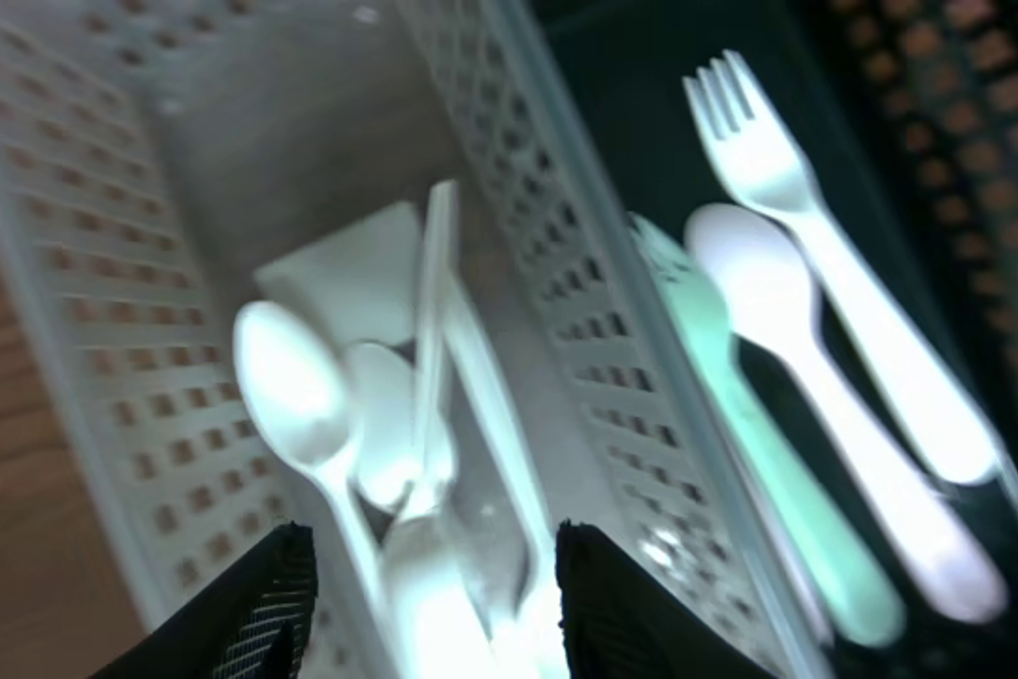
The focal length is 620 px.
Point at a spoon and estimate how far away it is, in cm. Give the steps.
Pixel: (749, 255)
Edges: (716, 209), (973, 622)
Size in pixels = sqrt((973 - 716)^2 + (622 - 209)^2) = 486 px
Physical size: about 16.0 cm
Depth = focal length * physical size / size in pixels = 620 * 16.0 / 486 = 20.4 cm
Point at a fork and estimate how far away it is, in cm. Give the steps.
Pixel: (756, 157)
Edges: (698, 71), (977, 483)
Size in pixels = sqrt((977 - 698)^2 + (483 - 71)^2) = 498 px
Physical size: about 16.4 cm
Depth = focal length * physical size / size in pixels = 620 * 16.4 / 498 = 20.4 cm
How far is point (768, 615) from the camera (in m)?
0.122
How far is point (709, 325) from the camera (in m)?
0.196
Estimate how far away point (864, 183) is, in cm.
20.1
